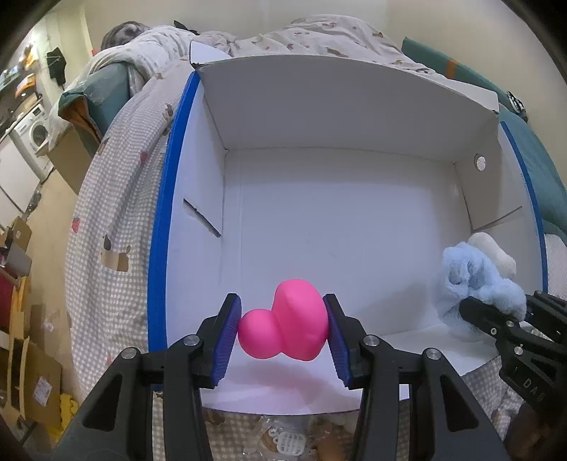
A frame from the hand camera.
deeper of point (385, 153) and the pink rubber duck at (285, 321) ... point (385, 153)
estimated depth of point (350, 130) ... 0.209 m
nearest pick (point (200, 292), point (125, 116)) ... point (200, 292)
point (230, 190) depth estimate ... 0.231 m
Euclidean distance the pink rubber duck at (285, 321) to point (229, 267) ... 0.128 m
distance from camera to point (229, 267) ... 0.211 m
